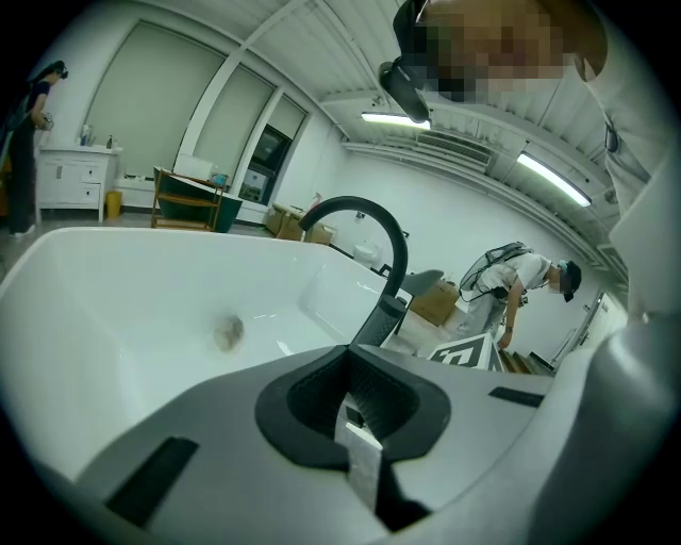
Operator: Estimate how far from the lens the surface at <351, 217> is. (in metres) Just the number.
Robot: 3.64
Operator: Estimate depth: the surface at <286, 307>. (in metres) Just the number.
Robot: 1.02
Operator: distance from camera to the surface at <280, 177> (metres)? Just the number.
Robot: 2.75
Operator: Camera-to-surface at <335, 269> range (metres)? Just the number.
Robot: 1.14
